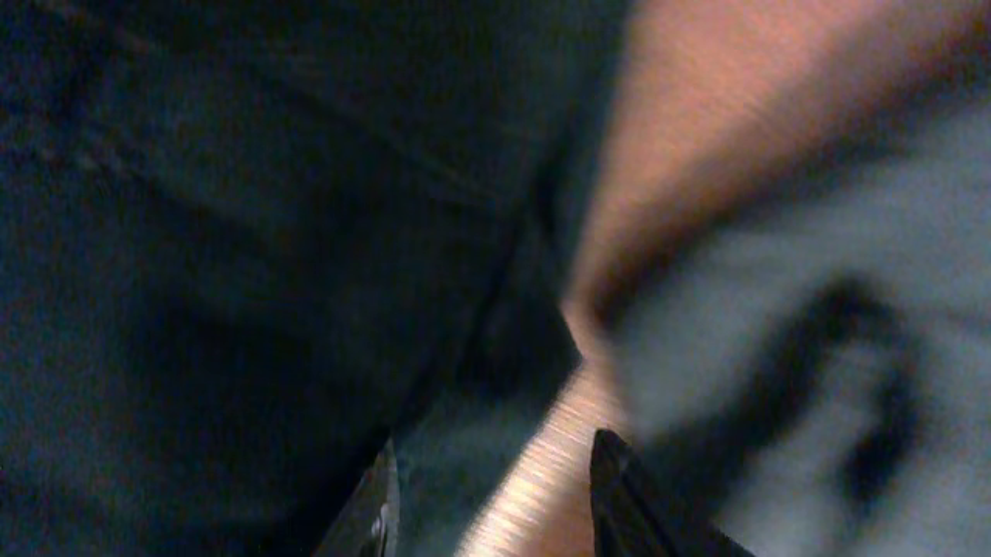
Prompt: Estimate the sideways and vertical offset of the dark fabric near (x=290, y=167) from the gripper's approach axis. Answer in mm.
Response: Move 44 millimetres to the left and 46 millimetres up.

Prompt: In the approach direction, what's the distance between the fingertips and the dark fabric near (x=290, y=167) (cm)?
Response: Around 3.6 centimetres forward.

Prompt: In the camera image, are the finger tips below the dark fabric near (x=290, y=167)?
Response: Yes.

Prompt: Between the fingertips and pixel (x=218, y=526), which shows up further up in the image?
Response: The fingertips are further up in the image.

